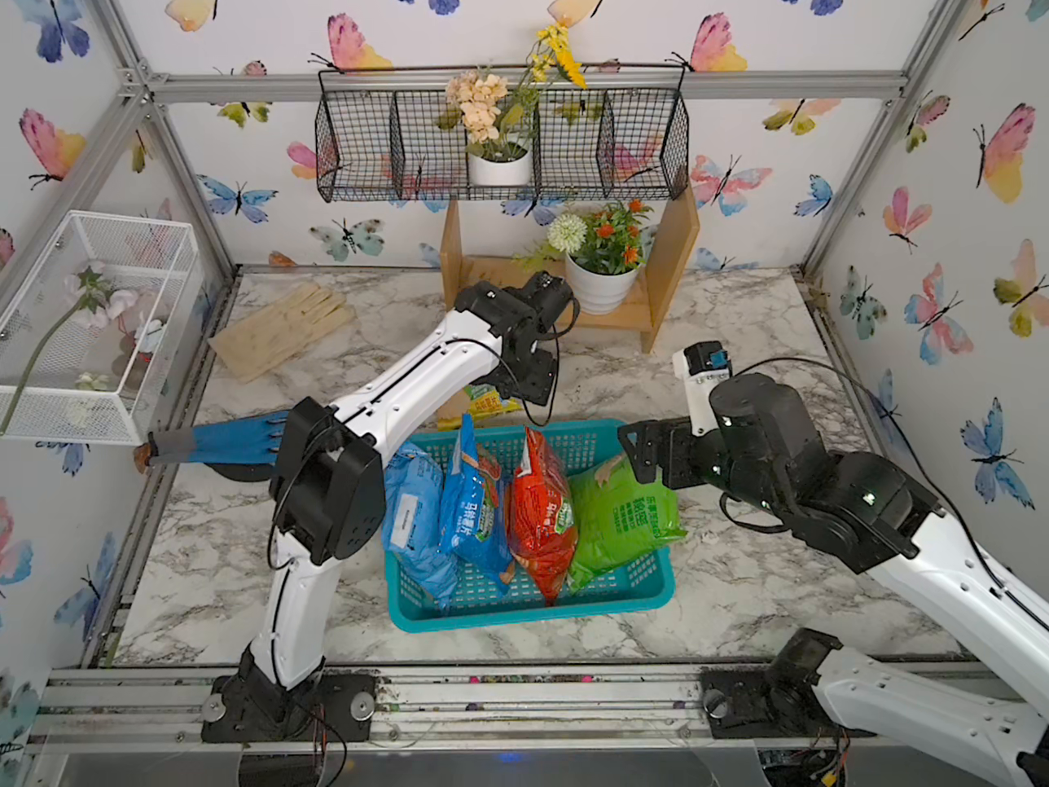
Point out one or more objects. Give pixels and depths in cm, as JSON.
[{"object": "pink artificial flower stem", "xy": [97, 301], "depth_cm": 76.1}]
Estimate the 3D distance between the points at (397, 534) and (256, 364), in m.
0.521
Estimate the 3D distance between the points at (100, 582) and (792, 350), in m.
1.180
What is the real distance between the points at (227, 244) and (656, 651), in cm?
103.3
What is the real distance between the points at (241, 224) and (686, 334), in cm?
86.9
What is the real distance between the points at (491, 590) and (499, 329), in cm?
42.9
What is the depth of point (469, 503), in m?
0.715
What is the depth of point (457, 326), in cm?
61.4
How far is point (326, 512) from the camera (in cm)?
52.0
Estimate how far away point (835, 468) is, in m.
0.512
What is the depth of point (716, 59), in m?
0.950
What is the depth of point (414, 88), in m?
0.942
